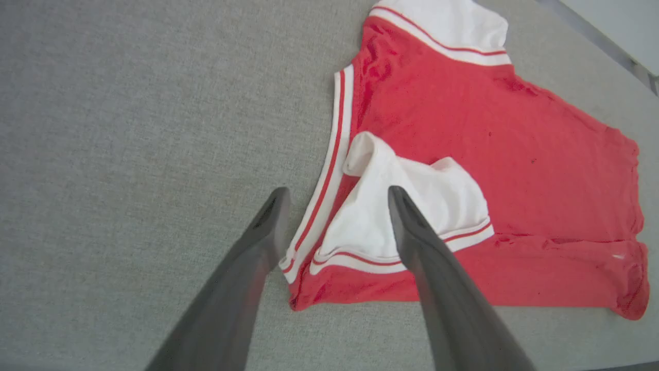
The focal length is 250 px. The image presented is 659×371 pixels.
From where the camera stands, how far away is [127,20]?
170 millimetres

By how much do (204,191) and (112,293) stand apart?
0.274ft

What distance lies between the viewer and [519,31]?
0.286m

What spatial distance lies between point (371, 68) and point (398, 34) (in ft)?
0.152

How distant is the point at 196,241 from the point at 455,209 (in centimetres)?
19.3

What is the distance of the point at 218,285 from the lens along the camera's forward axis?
66 millimetres

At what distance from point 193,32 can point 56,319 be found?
207 mm

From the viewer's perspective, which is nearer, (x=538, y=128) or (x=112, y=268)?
(x=112, y=268)

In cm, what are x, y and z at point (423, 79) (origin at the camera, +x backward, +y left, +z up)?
(-22.8, -8.7, 8.8)

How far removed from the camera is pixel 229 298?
64 millimetres

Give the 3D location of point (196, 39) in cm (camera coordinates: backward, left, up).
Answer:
(-18.0, 9.5, 9.9)

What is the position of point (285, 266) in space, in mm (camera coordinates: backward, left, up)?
(-171, 29, -62)

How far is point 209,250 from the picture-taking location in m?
0.168

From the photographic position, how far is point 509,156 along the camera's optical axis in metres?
0.246

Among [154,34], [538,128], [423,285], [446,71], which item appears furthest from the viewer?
[538,128]

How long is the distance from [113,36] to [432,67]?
25.4cm

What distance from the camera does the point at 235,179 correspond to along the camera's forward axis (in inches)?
6.88

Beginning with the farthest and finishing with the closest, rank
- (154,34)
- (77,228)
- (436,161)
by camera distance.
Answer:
(436,161), (154,34), (77,228)

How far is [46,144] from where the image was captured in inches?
5.84

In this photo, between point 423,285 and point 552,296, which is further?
point 552,296

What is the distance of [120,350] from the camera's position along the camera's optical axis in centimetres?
14.9

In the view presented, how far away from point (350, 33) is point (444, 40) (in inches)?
3.84

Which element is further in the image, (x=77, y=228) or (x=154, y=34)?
(x=154, y=34)
